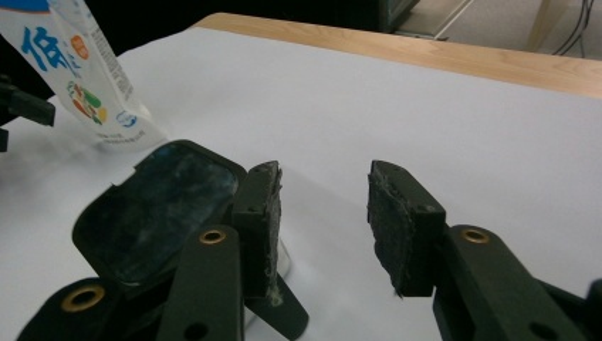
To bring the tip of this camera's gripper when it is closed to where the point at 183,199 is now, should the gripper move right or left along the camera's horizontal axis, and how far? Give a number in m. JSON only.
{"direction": "left", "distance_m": 0.064}

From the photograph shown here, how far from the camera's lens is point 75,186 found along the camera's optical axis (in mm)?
308

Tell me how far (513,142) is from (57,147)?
468mm

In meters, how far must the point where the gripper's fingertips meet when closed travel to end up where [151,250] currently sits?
0.08

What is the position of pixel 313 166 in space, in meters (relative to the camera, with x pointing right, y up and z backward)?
(0.010, 0.003, -0.255)

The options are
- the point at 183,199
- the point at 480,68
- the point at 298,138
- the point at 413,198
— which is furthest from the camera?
the point at 480,68

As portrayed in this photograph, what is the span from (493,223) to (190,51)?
0.45 meters

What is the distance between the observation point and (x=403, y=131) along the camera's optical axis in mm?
260

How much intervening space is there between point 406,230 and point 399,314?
119 mm

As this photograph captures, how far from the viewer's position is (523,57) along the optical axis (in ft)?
1.05

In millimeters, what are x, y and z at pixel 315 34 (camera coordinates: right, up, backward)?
(23, 197, -449)

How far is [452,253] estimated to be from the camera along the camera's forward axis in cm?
6.7

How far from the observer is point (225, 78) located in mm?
387

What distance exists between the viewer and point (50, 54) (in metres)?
0.26

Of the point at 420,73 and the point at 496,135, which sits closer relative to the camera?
the point at 496,135

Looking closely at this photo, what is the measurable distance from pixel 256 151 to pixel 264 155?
12 mm

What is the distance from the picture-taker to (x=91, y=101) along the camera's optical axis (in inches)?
10.99

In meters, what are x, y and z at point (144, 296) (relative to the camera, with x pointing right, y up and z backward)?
(-0.033, -0.026, -0.064)

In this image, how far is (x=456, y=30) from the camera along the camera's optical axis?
4.744ft

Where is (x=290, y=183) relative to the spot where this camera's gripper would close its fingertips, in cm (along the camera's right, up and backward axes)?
(-1.7, -0.5, -13.7)

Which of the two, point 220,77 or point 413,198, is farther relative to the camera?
point 220,77

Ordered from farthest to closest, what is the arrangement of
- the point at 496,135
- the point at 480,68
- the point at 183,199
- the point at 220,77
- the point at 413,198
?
the point at 220,77 → the point at 480,68 → the point at 496,135 → the point at 183,199 → the point at 413,198

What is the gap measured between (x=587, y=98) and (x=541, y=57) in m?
0.10

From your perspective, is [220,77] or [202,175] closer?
[202,175]

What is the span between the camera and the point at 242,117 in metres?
0.32

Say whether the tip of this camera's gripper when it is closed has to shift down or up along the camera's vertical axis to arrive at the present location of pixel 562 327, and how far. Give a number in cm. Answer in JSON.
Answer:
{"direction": "down", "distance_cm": 1.8}

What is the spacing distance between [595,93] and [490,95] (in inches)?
3.52
